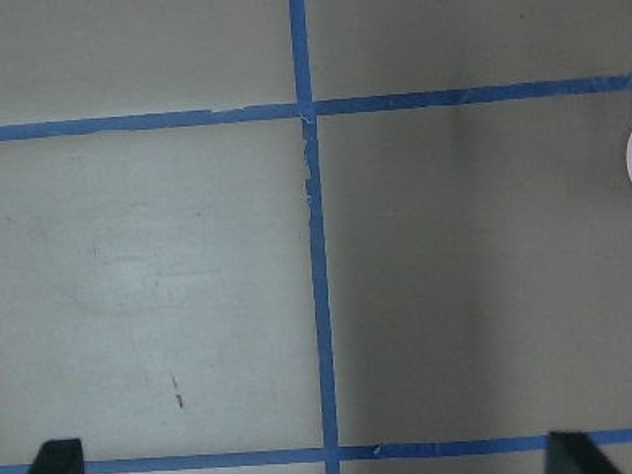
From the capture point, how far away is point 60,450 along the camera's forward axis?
0.139m

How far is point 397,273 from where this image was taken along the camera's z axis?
0.518 metres

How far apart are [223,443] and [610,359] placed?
269 millimetres

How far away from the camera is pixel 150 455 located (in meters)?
0.535

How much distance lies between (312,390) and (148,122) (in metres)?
0.215

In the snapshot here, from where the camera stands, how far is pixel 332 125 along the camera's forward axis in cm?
49.9

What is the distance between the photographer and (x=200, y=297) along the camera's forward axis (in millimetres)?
516

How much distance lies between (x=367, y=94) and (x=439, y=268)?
0.126 meters

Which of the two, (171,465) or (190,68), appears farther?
(171,465)

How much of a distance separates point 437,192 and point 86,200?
0.237m

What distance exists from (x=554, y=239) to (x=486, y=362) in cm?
9.5

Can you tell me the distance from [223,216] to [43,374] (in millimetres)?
170

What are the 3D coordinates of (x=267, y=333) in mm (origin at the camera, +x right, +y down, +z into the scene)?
(-34, 66, 522)

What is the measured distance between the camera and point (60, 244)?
50.6cm

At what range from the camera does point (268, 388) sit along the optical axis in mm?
529

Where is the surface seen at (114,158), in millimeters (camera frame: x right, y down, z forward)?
(-136, -53, 497)

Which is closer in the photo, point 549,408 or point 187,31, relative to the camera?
point 187,31

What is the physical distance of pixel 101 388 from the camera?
525 millimetres

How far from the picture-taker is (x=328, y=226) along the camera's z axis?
1.676ft

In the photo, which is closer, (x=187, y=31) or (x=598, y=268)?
(x=187, y=31)

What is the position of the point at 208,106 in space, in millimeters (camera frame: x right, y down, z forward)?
(-71, -87, 494)
